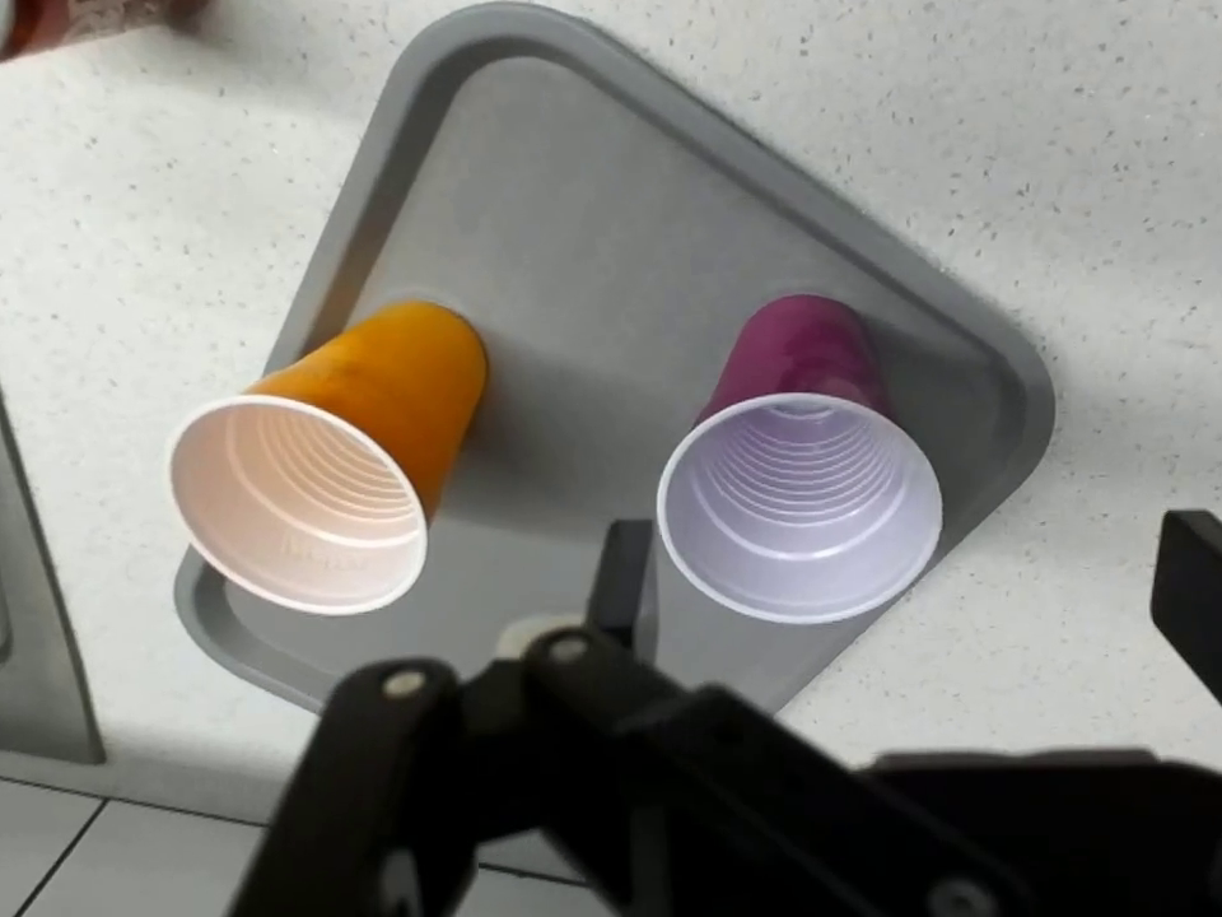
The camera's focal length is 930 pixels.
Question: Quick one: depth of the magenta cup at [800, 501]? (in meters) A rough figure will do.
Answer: Depth: 0.37 m.

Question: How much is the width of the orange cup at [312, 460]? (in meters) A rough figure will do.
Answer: Looks like 0.11 m.

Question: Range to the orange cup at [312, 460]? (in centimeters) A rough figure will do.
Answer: Its depth is about 37 cm.

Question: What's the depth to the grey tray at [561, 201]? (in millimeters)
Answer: The camera is 377 mm from the grey tray at [561, 201].

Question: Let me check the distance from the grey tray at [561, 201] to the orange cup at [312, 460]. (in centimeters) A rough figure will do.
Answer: 14 cm

